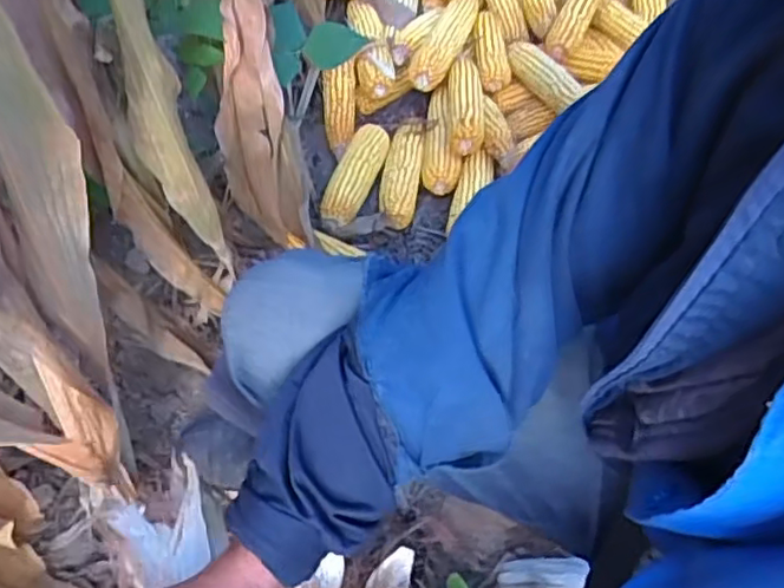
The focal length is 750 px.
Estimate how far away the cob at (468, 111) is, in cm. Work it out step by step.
Edge pixels: (464, 53), (468, 155)
Actual size ≈ 15.7 cm
Size in the image = √((468 − 464)² + (155 − 53)²) = 102 px
Distance = focal length × actual size / size in the image = 750 × 15.7 / 102 = 115.4 cm
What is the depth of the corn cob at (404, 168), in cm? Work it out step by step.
Edge pixels: (411, 119), (391, 227)
Actual size ≈ 16.7 cm
Size in the image = √((411 − 391)² + (227 − 119)²) = 110 px
Distance = focal length × actual size / size in the image = 750 × 16.7 / 110 = 113.9 cm
